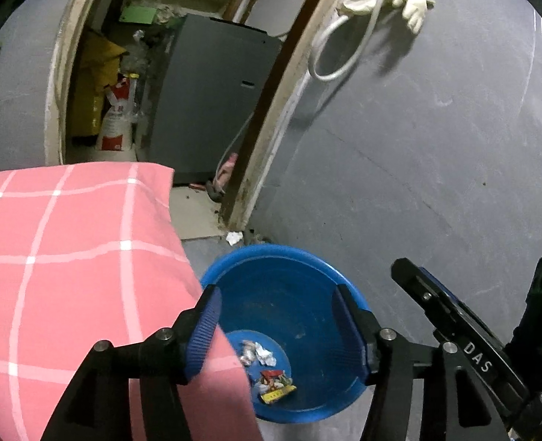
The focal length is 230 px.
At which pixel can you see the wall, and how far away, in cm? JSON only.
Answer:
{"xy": [441, 147], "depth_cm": 43.5}

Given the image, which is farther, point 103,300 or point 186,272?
point 186,272

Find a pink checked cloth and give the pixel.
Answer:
(69, 270)

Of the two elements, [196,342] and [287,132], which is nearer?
[196,342]

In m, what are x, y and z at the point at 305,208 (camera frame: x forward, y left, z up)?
(0.830, -0.127, 0.043)

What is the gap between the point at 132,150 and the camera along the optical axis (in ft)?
4.102

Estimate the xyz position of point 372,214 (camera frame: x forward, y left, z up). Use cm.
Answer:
(61.7, -29.5, 1.8)

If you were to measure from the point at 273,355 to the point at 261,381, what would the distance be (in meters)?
0.079

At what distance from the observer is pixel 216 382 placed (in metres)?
0.121

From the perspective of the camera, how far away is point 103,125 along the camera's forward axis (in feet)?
3.523

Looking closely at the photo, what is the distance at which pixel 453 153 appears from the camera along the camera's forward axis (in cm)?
41.0

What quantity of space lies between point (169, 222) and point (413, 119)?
2.027 ft

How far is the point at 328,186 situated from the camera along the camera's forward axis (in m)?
0.740

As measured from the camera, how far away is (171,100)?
0.790m

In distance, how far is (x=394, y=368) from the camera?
2.04 inches

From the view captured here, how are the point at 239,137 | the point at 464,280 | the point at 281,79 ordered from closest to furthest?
1. the point at 464,280
2. the point at 281,79
3. the point at 239,137

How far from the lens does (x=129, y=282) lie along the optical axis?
0.137 meters

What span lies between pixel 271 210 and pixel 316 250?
0.941 feet

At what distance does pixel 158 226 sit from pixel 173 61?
83.9 cm
